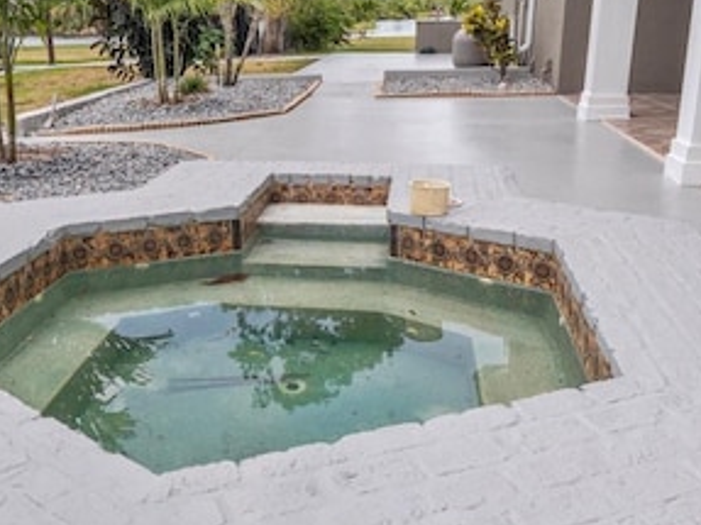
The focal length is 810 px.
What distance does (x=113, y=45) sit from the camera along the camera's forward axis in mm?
12613

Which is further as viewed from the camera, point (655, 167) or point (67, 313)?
point (655, 167)

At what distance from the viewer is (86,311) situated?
441 centimetres

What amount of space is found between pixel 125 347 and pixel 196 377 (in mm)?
530

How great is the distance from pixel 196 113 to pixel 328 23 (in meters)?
14.9

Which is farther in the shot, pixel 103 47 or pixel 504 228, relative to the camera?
pixel 103 47

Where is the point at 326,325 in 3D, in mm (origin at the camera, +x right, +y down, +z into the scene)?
(-139, 335, 4279)

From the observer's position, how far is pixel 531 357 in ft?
12.8

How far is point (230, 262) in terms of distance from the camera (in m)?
5.03

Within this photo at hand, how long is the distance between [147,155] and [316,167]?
1.68 metres

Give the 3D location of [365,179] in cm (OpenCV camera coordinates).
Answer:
(9, -60, 584)

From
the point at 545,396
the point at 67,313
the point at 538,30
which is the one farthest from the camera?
the point at 538,30

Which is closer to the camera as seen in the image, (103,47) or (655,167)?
(655,167)

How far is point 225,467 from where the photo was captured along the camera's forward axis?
221 centimetres

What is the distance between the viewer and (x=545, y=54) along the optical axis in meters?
12.6

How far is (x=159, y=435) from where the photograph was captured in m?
3.15

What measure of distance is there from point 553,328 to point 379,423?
4.15 feet

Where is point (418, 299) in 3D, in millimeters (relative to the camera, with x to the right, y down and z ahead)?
(375, 207, 4632)

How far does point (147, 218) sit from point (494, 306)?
211cm

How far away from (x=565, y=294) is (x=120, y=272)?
2.56 m

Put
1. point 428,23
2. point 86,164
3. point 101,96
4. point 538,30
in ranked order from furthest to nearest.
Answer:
1. point 428,23
2. point 538,30
3. point 101,96
4. point 86,164

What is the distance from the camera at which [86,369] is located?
12.3 ft

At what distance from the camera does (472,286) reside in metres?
4.71
